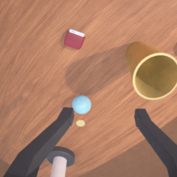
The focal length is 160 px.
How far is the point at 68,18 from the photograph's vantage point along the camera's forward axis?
0.856 ft

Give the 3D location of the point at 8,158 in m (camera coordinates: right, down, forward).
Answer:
(-0.306, 0.258, 0.491)

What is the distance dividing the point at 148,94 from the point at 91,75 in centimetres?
13.5

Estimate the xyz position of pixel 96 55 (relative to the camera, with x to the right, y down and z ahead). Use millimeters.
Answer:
(14, -64, 294)

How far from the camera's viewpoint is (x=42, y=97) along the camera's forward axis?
347 millimetres

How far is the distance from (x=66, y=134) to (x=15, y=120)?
0.482 ft

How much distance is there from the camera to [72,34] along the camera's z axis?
0.864ft

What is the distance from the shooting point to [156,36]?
26.8cm

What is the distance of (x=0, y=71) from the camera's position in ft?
1.039

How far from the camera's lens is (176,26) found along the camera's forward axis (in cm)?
25.3

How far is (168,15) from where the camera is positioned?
0.802 feet

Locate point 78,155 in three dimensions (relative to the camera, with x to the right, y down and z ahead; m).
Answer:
(-0.035, 0.207, 0.451)

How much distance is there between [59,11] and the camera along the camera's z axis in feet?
0.835

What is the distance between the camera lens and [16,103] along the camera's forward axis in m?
0.360
